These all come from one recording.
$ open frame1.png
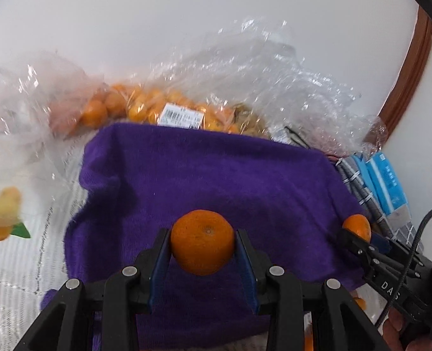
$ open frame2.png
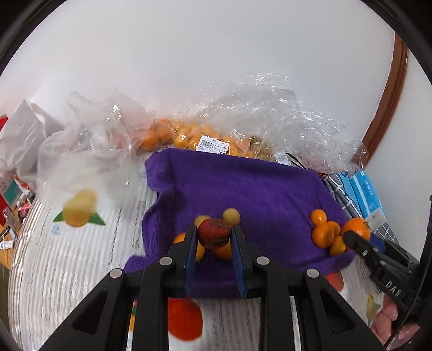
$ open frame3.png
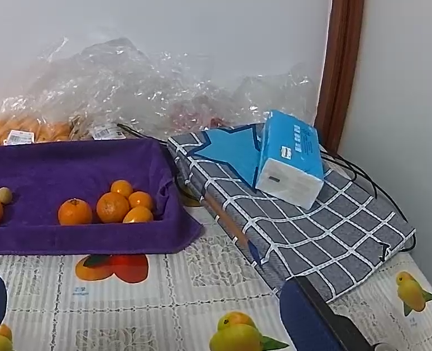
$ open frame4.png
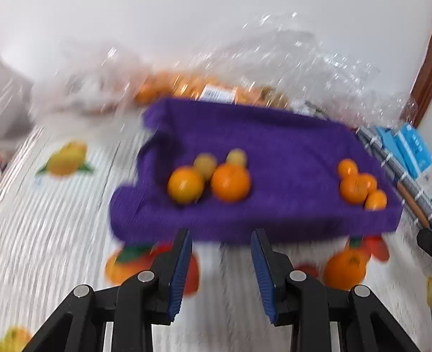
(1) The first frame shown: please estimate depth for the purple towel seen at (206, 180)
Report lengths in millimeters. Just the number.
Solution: 219
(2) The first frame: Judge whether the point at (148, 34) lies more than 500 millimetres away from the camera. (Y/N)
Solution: N
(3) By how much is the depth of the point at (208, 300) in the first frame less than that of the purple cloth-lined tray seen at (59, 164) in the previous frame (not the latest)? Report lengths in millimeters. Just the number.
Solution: 381
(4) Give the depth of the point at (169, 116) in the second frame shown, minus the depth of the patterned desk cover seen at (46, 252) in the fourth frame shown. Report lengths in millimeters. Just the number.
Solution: 190
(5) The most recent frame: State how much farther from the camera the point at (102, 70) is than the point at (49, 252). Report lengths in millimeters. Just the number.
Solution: 54
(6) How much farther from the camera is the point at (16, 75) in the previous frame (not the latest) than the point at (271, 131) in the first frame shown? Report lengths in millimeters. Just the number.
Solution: 275
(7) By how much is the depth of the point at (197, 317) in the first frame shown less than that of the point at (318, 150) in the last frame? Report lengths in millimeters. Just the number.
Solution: 206
